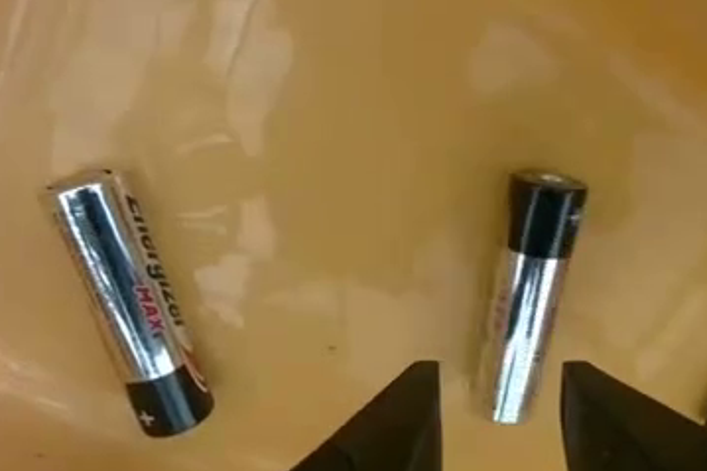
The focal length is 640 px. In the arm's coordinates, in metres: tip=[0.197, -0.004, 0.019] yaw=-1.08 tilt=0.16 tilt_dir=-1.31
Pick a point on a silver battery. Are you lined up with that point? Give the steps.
Silver battery: pixel (528, 286)
Spot straight below the gripper: (480, 327)
Offset right in the image: about 0.009 m
Offset up in the image: about 0.011 m
Image right, in the arm's axes = (cos(yaw), sin(yaw)) = (cos(-1.08), sin(-1.08)) = (0.471, -0.882)
Image up, in the arm's axes = (-sin(yaw), cos(yaw)) = (0.882, 0.471)
Move = offset right * image right + offset up * image up = 0.009 * (0.471, -0.882) + 0.011 * (0.882, 0.471) = (0.014, -0.003) m
New position = tip + move = (0.197, -0.004) + (0.014, -0.003) = (0.211, -0.007) m
Distance to move = sqrt(0.014^2 + (-0.003)^2) = 0.014 m
Lined up (within 0.02 m)? 0.014 < 0.02, so yes
